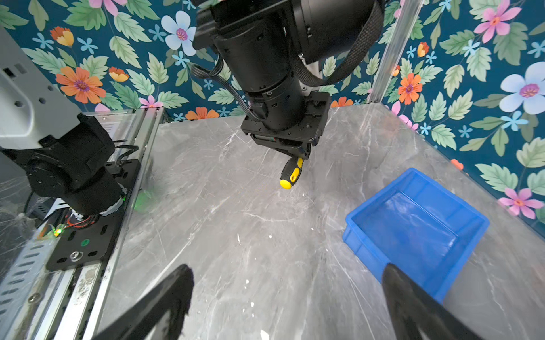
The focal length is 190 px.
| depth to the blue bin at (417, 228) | 34.8 cm |
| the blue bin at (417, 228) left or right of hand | right |
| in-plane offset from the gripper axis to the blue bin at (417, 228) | 24.7 cm to the right, then 16.7 cm down |
